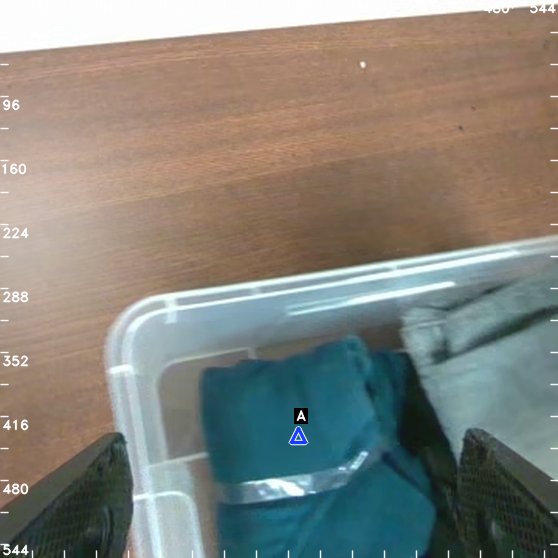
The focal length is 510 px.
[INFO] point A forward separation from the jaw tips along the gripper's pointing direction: 15.1 cm
